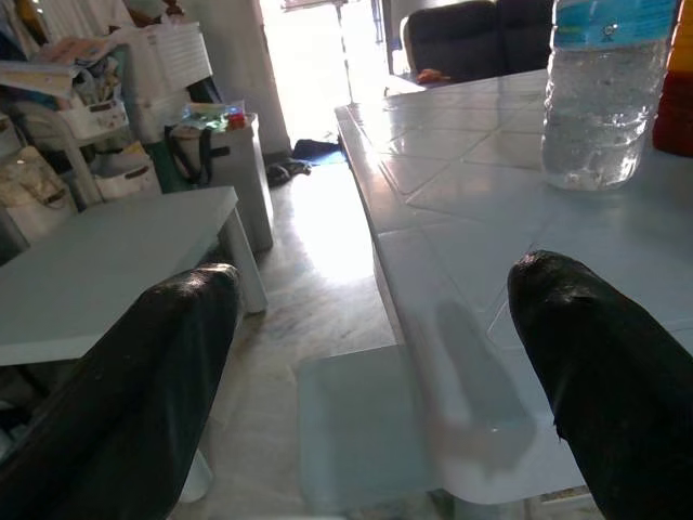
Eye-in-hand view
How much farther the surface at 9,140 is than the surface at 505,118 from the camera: 68.8 cm.
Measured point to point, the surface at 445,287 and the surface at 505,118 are 38.3 cm apart.
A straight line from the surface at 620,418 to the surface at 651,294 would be 16.9 cm long.
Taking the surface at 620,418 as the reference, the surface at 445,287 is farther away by 16.1 cm.
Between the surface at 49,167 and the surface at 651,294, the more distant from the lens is the surface at 49,167.
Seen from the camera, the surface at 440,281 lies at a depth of 23.1 cm.
